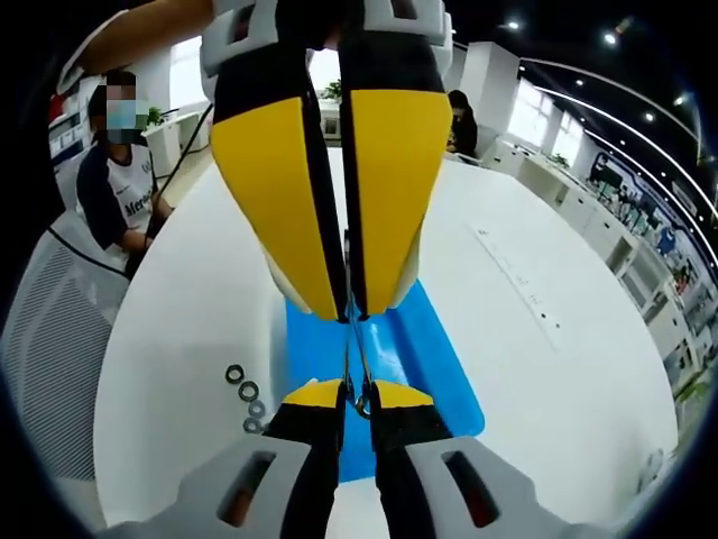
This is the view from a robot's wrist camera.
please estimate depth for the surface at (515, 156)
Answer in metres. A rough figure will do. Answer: roughly 2.27 m
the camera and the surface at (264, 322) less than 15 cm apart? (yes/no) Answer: no
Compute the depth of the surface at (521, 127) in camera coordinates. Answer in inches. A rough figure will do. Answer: roughly 125 in
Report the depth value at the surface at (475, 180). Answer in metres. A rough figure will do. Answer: roughly 0.67 m
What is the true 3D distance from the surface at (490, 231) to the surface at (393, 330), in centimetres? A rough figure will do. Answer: roughly 33 cm
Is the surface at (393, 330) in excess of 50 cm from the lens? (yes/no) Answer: no
